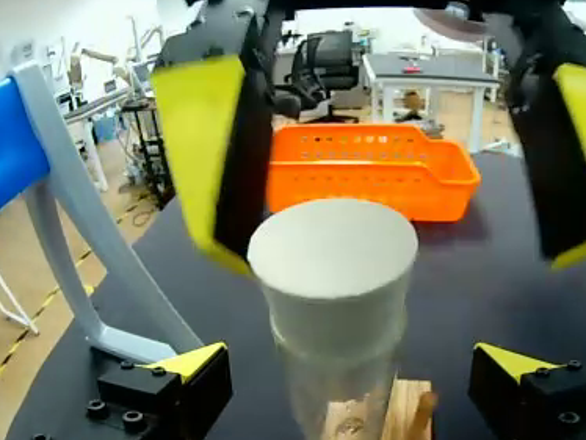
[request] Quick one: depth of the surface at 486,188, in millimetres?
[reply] Around 470 mm
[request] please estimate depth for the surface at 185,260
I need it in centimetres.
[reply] Around 41.1 cm
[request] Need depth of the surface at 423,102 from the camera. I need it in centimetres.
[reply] Around 344.4 cm
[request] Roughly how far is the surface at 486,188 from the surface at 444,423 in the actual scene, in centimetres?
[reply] Around 39.8 cm
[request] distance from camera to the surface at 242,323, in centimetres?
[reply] Around 31.5 cm
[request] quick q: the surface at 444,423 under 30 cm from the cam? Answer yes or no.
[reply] Yes
